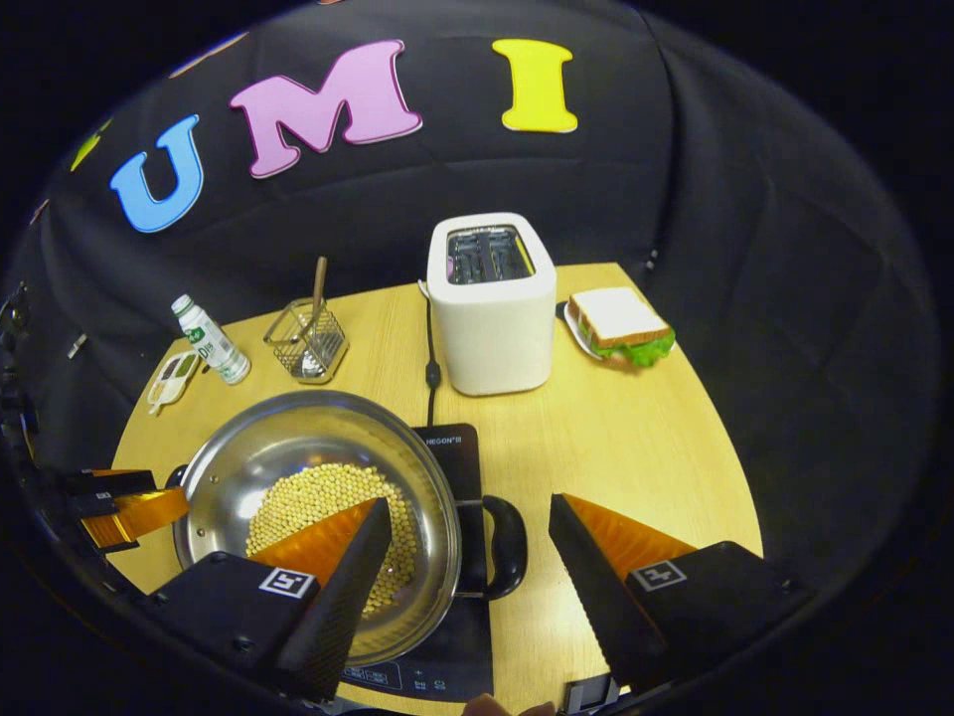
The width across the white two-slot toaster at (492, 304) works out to 10.9 cm.
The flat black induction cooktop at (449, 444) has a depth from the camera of 29.4 cm.
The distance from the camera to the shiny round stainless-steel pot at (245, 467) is 24.0 cm.
